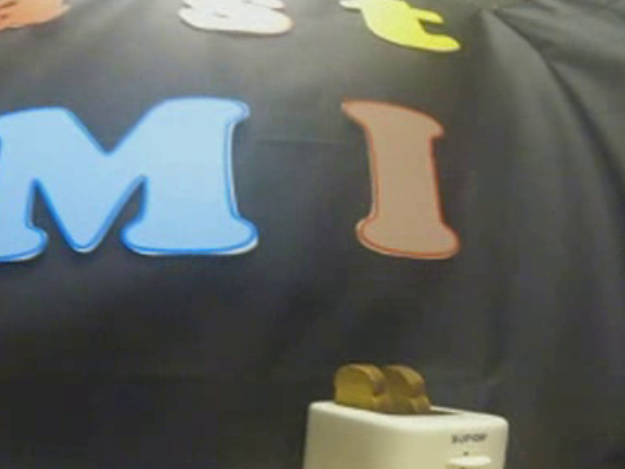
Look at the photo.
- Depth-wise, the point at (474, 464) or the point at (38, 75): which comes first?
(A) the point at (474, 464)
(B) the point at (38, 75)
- A
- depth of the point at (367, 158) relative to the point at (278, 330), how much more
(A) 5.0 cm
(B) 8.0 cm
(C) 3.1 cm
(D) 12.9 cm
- D
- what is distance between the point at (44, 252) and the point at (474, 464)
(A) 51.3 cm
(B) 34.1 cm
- A
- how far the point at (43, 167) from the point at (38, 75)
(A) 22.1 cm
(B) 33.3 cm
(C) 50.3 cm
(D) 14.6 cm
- A
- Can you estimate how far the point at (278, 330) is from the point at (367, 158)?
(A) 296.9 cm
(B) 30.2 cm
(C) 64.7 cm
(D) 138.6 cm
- B
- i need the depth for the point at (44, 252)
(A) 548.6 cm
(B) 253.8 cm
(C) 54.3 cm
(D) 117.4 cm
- C
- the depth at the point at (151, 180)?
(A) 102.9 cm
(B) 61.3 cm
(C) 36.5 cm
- B
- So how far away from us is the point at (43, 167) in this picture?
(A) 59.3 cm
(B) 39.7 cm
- A
